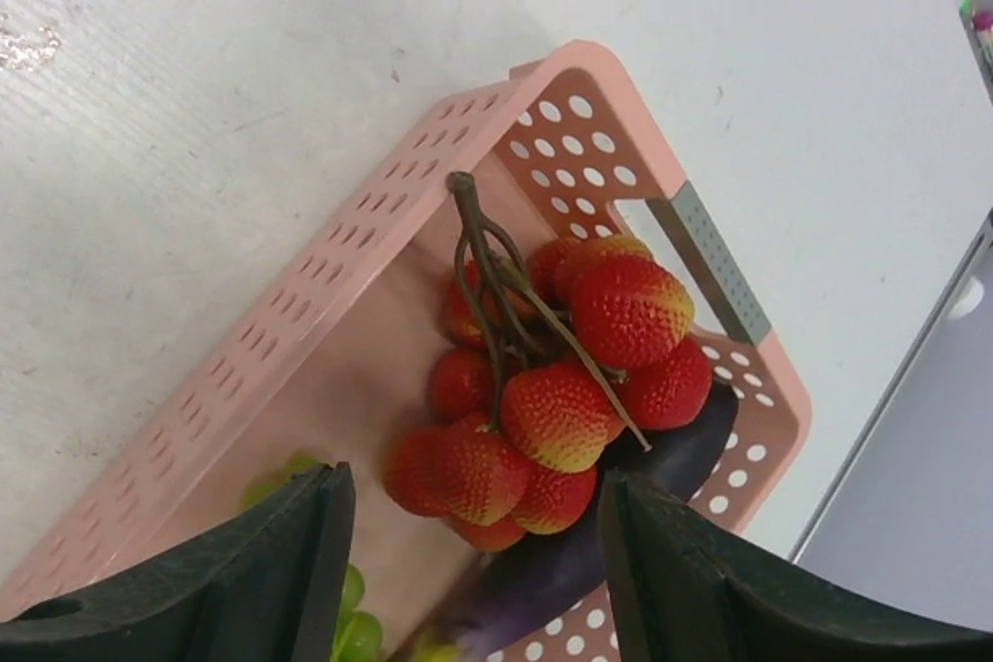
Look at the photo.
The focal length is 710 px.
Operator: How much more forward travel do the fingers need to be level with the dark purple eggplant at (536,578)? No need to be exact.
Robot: ~5 centimetres.
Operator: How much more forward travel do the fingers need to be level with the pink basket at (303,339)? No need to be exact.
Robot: ~5 centimetres.
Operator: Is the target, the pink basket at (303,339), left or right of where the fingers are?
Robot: Left.
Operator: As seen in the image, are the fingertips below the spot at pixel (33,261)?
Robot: Yes.
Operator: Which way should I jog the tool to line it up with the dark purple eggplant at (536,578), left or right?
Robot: Right.
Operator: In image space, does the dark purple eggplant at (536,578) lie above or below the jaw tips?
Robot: Below.
